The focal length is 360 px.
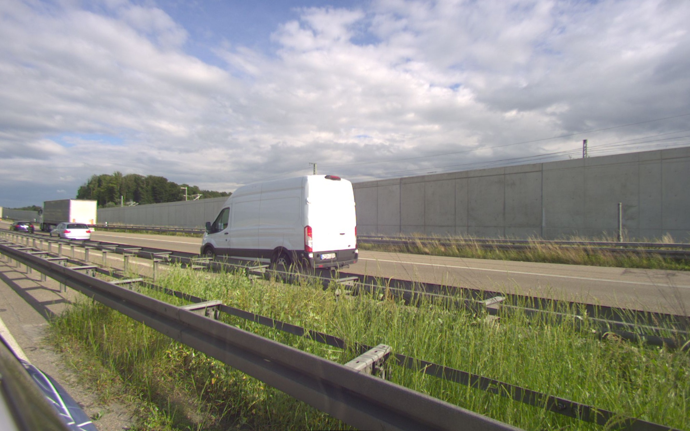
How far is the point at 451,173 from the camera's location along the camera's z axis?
2548 cm

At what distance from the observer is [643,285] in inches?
359

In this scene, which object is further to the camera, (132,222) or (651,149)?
(132,222)

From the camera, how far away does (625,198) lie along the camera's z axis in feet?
62.4

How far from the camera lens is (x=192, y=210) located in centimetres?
4953

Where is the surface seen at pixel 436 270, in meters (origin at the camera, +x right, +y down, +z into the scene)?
(2.12, 1.20, 7.84)

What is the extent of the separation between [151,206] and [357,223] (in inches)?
2290

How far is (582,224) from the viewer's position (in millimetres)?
20303

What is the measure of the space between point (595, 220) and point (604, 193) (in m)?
1.48

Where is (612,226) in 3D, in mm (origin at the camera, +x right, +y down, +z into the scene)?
(14736, 625, 19384)

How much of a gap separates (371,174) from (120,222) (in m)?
68.5

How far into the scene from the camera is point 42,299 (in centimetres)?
683

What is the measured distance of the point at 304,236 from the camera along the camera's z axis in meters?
8.81

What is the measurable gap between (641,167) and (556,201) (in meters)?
4.14

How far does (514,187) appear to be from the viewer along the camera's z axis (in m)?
22.7

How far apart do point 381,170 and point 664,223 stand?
18.7 meters

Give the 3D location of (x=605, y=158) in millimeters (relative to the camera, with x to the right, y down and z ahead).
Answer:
(14554, -2978, 19657)

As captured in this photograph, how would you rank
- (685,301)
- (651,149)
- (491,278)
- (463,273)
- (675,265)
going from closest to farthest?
1. (685,301)
2. (491,278)
3. (463,273)
4. (675,265)
5. (651,149)

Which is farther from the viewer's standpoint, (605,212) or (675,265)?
(605,212)

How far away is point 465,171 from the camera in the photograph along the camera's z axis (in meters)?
24.9

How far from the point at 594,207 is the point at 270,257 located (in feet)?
62.6

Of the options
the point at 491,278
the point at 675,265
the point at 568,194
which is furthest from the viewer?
the point at 568,194

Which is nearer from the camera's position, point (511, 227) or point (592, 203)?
point (592, 203)
